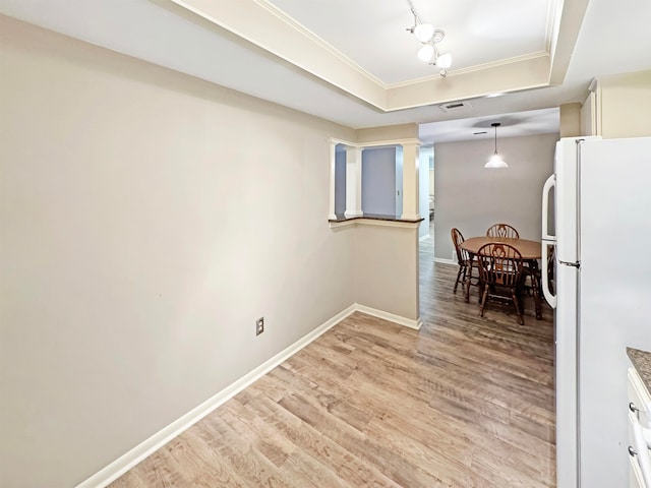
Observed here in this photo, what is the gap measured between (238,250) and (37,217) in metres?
1.16

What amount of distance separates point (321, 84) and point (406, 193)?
5.67 ft

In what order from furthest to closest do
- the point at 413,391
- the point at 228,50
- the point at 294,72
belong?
the point at 413,391 → the point at 294,72 → the point at 228,50

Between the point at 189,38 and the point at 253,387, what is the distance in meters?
2.33

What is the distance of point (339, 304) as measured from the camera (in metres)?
3.59

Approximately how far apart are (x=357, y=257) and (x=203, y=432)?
2422 millimetres

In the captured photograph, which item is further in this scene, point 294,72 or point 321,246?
point 321,246

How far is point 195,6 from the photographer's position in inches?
47.7

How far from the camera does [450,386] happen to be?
93.4 inches

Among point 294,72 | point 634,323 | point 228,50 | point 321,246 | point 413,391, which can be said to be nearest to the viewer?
point 634,323

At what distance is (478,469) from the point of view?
1.67 metres

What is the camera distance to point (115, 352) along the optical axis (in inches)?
64.7

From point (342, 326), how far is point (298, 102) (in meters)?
2.36

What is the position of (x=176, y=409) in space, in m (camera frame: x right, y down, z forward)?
(-0.97, 1.08, 1.96)

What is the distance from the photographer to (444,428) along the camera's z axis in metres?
1.95

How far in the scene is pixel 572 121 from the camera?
2.54 metres

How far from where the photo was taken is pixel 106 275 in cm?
159

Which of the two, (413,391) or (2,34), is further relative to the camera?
(413,391)

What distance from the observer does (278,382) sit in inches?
96.3

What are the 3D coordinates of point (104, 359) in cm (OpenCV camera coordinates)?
(-118, 62, 160)

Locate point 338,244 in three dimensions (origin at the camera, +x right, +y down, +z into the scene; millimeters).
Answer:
(148, 6, 3492)

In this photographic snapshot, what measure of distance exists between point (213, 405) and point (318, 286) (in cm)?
148

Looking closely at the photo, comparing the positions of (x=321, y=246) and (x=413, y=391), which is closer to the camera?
(x=413, y=391)
